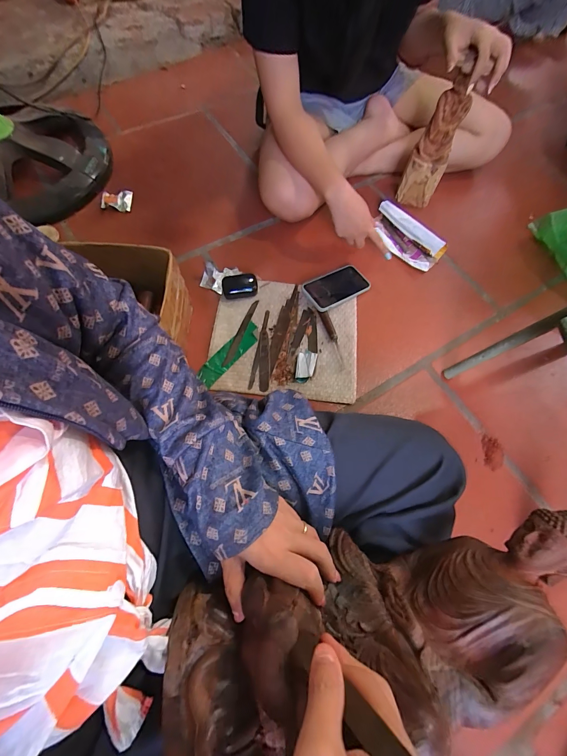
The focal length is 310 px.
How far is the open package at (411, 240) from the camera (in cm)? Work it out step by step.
Opposite edges: (378, 207), (442, 255)
True span across the line of sight ≈ 19.4 cm
Span in pixels = √((442 - 378)² + (255 - 207)²) = 80 px
Distance from the camera = focal length · true span / span in pixels = 310 · 19.4 / 80 = 75.2 cm
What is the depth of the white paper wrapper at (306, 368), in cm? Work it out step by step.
Opposite edges: (308, 350), (302, 382)
True span across the line of sight ≈ 6.6 cm
Span in pixels = √((308 - 302)² + (382 - 350)²) = 33 px
Distance from the camera = focal length · true span / span in pixels = 310 · 6.6 / 33 = 62.0 cm
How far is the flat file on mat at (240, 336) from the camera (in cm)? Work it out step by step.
Opposite edges: (255, 301), (224, 366)
True span across the line of sight ≈ 15.3 cm
Span in pixels = √((255 - 224)² + (366 - 301)²) = 72 px
Distance from the camera = focal length · true span / span in pixels = 310 · 15.3 / 72 = 65.9 cm
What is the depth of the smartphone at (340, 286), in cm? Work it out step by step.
Opposite edges: (308, 301), (362, 275)
True span across the line of sight ≈ 13.5 cm
Span in pixels = √((362 - 308)² + (301 - 275)²) = 60 px
Distance from the camera = focal length · true span / span in pixels = 310 · 13.5 / 60 = 69.8 cm
